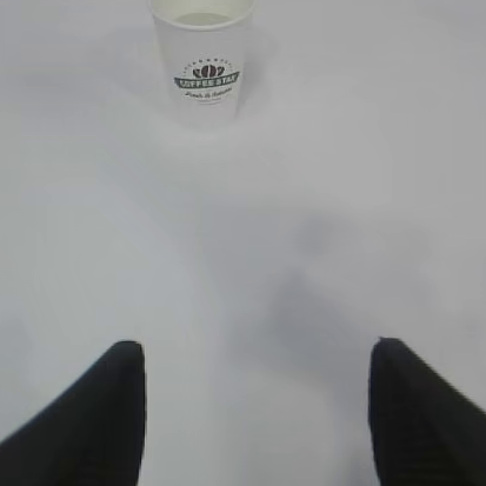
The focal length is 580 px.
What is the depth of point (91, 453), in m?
0.078
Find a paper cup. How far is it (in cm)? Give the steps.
Pixel: (201, 8)
Edge pixels: (159, 41), (243, 53)
Size in pixels = √((243 - 159)² + (53 - 41)²) = 85 px
Physical size ≈ 5.7 cm
Distance from the camera = focal length × physical size / size in pixels = 580 × 5.7 / 85 = 38.9 cm
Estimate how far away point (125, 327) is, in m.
0.329
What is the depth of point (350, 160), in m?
0.428
